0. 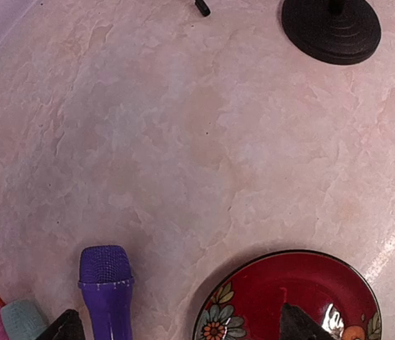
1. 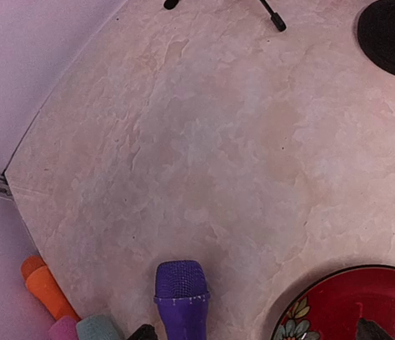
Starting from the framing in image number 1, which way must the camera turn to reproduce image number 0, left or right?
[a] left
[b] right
b
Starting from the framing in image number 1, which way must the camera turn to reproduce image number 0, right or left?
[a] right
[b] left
a
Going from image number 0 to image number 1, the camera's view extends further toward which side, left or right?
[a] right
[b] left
b
